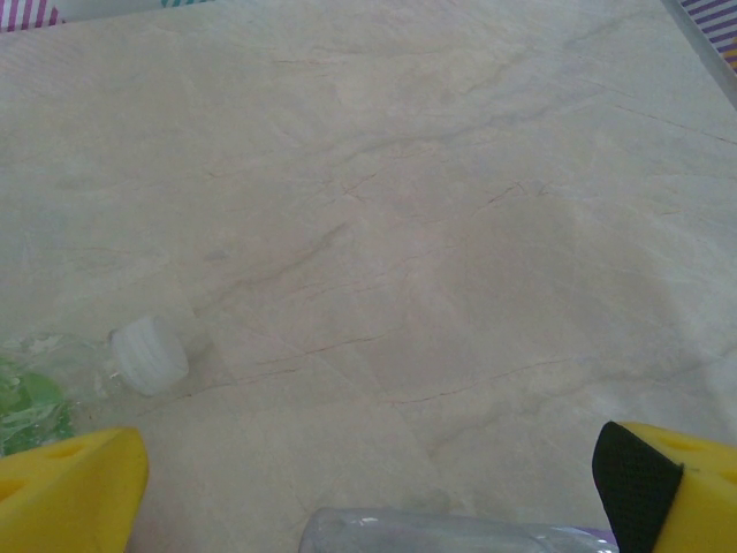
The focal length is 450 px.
<question>How much distance separates the camera from the spot at (65, 427)?</question>
<answer>0.211 m.</answer>
<question>At what distance from the camera does the spot at (455, 523) appear?</question>
<answer>0.150 m.</answer>
<question>I'm wondering how far the spot at (65, 427) is from the spot at (514, 388).</question>
<answer>0.210 m.</answer>
<question>Out of the spot at (418, 457) and the spot at (145, 172), which is closer in?</question>
<answer>The spot at (418, 457).</answer>
<question>Give the 3D distance separating the spot at (455, 523) and the spot at (145, 172).</question>
<answer>0.267 m.</answer>
<question>In three-dimensional space, how far apart are the spot at (475, 67) and the spot at (364, 206)?</question>
<answer>0.135 m.</answer>
